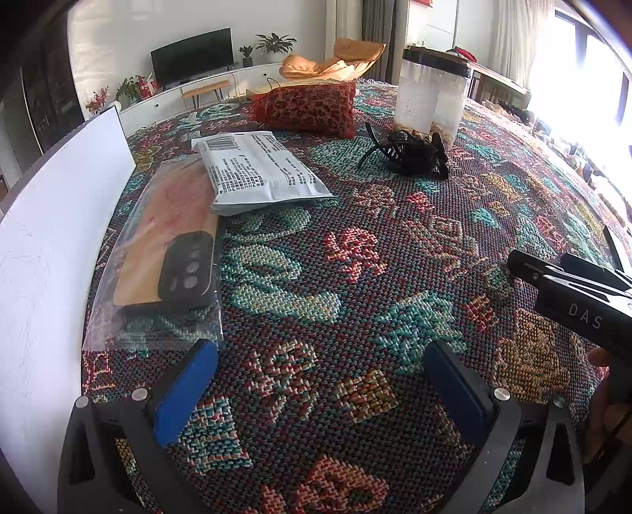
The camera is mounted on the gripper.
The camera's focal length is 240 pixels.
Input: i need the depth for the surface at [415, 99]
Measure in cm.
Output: ~20.3 cm
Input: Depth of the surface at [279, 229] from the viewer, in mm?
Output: ~158 mm
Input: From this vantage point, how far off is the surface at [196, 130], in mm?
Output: ~292 mm
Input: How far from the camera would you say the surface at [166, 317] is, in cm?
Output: ~11.6 cm
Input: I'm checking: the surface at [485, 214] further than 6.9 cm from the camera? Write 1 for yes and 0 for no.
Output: 1
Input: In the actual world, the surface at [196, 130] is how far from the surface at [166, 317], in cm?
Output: ~31.6 cm
